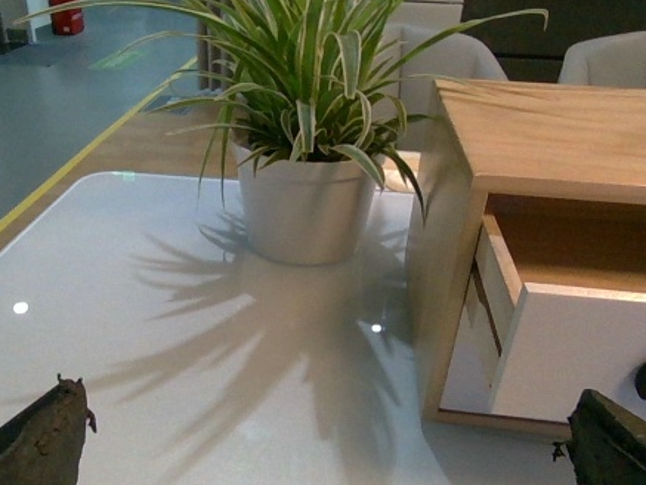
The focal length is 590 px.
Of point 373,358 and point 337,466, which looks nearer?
point 337,466

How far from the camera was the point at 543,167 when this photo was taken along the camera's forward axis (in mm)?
384

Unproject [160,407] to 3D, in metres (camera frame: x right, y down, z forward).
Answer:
(-0.133, 0.135, 0.466)

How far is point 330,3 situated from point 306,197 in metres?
0.187

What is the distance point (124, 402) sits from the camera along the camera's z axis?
1.536ft

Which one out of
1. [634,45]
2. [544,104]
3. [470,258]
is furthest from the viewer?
[634,45]

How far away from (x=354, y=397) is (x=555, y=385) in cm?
22.3

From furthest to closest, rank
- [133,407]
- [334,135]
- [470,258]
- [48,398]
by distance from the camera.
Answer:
[334,135], [133,407], [470,258], [48,398]

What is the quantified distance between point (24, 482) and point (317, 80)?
0.530 metres

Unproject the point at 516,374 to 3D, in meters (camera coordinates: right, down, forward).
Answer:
(0.096, 0.066, 0.298)

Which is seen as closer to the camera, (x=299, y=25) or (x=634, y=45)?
(x=299, y=25)

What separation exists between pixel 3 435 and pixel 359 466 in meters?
0.385

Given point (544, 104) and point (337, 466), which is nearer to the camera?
point (337, 466)

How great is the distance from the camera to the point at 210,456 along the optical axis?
425 mm

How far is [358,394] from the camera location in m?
0.499

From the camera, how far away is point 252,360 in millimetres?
531

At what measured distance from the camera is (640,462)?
83 mm

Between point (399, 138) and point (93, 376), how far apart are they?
1.226 feet

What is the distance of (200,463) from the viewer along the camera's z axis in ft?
1.373

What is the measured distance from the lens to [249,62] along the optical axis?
1.961 feet

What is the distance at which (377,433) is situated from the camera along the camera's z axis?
0.458 m

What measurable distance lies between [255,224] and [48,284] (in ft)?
0.781

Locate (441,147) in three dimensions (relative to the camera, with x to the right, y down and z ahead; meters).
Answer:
(0.098, -0.079, 0.512)
